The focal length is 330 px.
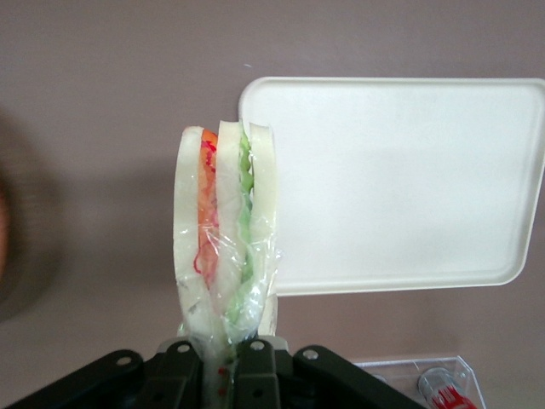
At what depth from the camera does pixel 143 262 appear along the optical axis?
41.1 centimetres

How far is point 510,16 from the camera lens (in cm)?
37.0

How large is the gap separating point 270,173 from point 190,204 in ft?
0.11

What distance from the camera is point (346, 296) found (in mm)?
442

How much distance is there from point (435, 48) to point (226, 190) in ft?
1.19

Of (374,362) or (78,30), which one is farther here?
(374,362)

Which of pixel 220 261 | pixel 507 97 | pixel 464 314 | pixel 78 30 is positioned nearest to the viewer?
pixel 220 261

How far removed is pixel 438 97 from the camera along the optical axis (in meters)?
0.39

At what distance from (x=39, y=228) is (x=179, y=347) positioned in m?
0.37

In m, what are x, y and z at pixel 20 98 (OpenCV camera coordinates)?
(-0.275, -0.119, 0.355)

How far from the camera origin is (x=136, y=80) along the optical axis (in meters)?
0.36

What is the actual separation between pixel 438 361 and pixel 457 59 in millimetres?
408

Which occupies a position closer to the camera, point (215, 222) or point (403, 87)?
point (215, 222)

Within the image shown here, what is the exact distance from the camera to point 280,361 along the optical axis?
0.363 feet

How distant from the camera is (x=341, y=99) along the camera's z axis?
0.38 m

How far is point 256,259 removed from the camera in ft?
0.41

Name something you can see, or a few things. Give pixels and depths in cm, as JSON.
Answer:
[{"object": "sandwich", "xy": [226, 247], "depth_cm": 12.5}]

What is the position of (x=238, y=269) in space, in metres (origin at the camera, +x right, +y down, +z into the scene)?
(-0.014, 0.023, 0.124)
